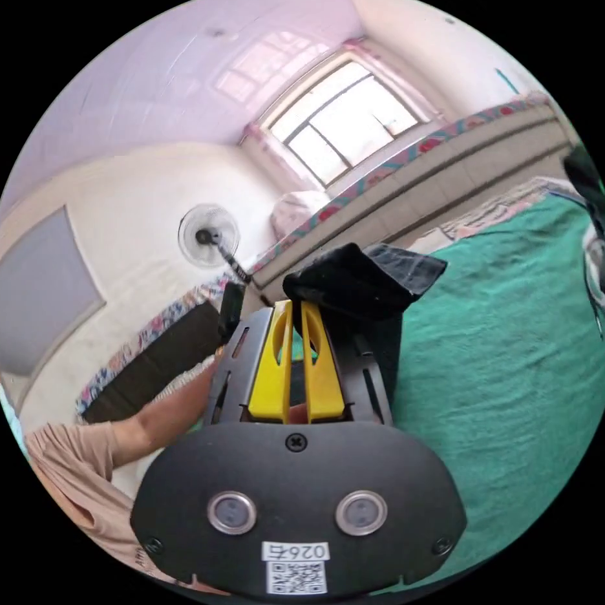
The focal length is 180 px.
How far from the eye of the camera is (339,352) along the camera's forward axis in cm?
8.1

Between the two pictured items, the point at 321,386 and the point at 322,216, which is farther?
the point at 322,216

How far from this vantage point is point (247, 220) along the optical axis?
2.088 m

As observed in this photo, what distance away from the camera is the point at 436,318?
0.250 metres

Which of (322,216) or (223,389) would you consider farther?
(322,216)

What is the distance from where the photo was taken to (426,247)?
0.459 meters

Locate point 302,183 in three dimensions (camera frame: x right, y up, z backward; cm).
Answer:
(0.3, 193.9, -264.1)

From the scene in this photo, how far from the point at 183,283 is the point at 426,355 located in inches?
61.36

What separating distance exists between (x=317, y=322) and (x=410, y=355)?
8.45 inches

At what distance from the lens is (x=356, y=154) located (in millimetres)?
2260

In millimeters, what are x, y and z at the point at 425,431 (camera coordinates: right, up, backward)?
(132, -137, -138)

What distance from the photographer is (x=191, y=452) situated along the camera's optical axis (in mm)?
38

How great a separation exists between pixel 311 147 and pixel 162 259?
284.1 centimetres

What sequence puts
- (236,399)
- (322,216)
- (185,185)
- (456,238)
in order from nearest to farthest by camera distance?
(236,399) < (456,238) < (322,216) < (185,185)

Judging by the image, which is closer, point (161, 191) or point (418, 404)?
point (418, 404)

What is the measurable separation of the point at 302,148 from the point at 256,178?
3.132ft

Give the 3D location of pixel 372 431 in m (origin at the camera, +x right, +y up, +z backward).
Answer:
(0.022, -0.040, -0.046)

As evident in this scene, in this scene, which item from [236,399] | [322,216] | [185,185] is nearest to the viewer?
[236,399]

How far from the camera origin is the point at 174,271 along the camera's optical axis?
1250 mm

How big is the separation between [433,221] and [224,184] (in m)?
2.364

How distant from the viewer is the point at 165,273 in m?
1.195

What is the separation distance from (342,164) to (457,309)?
317.2cm

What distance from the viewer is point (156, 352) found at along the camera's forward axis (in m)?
0.894
